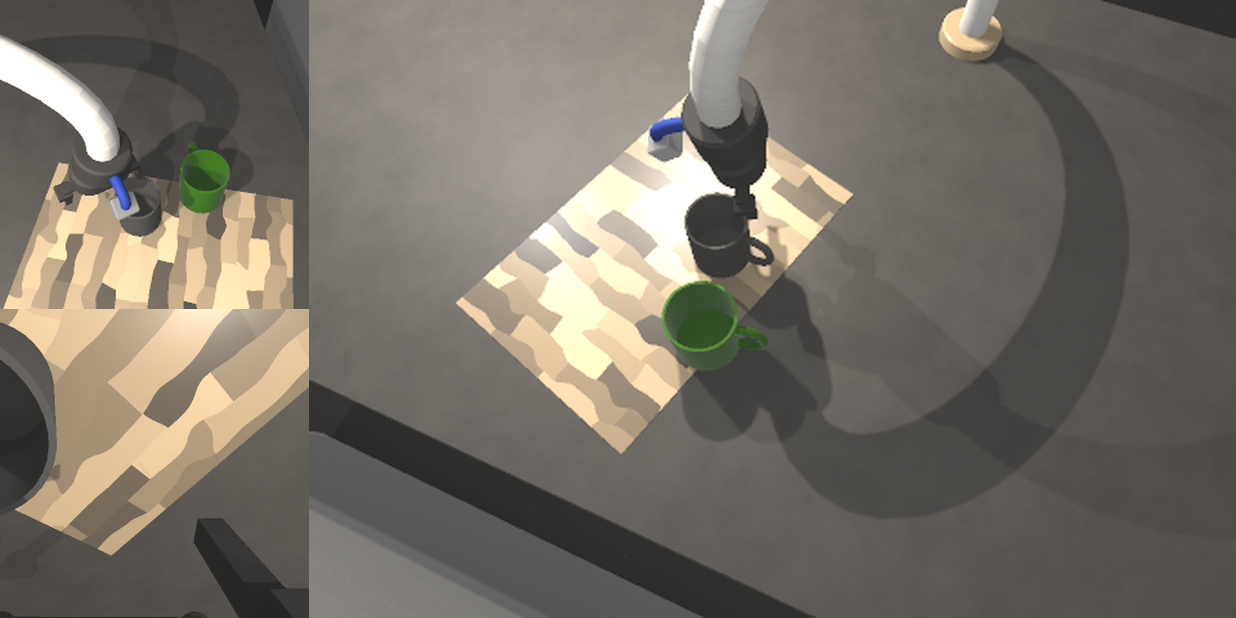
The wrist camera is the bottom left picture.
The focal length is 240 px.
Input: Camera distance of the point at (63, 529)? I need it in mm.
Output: 205 millimeters.
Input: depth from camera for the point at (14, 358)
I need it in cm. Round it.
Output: 6 centimeters.
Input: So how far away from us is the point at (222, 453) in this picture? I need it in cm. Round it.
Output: 23 centimeters.
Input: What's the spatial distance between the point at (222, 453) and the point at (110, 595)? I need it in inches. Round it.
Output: 8 inches.
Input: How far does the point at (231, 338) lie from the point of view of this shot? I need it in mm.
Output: 176 millimeters.
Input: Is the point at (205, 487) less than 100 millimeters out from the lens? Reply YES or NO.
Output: NO.
